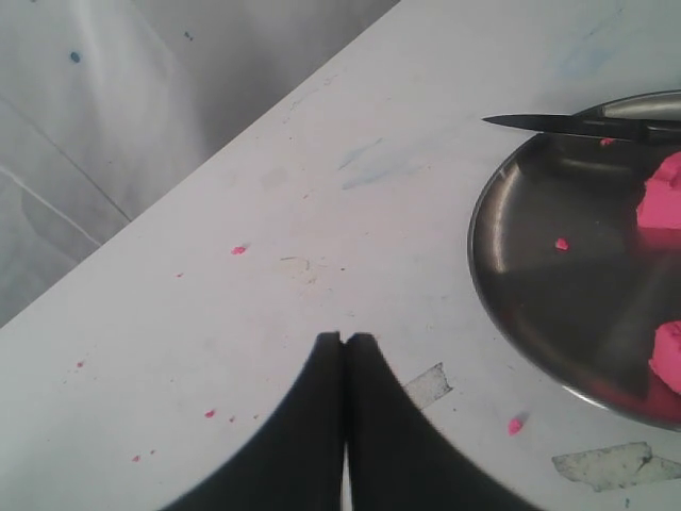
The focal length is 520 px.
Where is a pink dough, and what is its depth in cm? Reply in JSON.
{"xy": [665, 362], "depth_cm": 28.5}
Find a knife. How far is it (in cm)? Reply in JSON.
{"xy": [634, 130], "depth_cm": 39.5}
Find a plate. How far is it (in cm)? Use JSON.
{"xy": [582, 308], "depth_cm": 32.8}
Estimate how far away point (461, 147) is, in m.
0.46
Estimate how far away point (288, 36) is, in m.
0.65
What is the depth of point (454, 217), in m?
0.41
